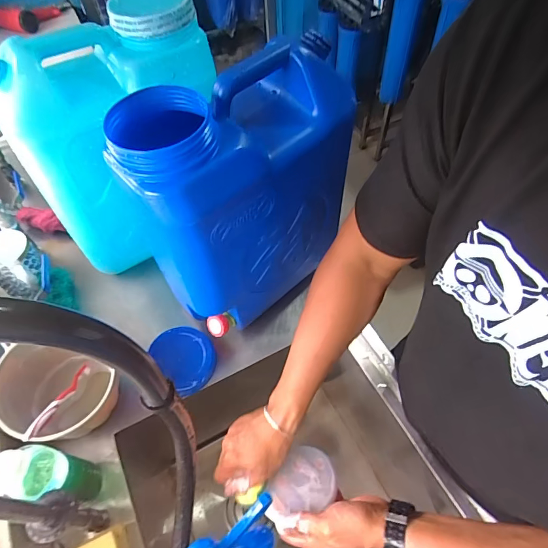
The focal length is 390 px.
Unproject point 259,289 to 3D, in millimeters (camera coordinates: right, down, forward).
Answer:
(-23, 25, 648)

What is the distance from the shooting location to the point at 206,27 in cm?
247.2

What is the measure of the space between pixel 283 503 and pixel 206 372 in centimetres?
24.9

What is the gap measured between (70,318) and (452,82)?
27.6cm

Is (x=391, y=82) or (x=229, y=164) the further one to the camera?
(x=391, y=82)

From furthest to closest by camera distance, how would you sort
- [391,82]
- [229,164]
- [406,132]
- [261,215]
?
1. [391,82]
2. [261,215]
3. [229,164]
4. [406,132]

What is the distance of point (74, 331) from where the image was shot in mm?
200

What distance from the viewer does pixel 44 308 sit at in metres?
0.188

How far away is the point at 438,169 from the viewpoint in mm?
300

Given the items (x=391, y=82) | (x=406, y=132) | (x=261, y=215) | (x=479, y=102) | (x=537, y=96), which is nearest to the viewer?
(x=537, y=96)

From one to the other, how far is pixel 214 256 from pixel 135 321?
355mm

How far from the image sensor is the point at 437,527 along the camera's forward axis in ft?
1.401

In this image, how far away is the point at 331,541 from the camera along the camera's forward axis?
1.476 ft

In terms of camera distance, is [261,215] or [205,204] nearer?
[205,204]

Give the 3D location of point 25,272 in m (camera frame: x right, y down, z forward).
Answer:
(-0.457, -0.003, 0.726)

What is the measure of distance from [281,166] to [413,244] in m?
0.196

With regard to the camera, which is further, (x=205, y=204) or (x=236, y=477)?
(x=236, y=477)

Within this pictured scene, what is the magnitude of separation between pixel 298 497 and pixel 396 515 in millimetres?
126

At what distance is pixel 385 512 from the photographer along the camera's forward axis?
0.462m

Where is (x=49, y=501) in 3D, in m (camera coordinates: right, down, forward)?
(-0.263, 0.266, 0.462)

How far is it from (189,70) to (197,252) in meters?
0.301

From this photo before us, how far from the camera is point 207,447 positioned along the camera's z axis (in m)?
0.931

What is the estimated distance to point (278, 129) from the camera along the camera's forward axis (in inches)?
19.57
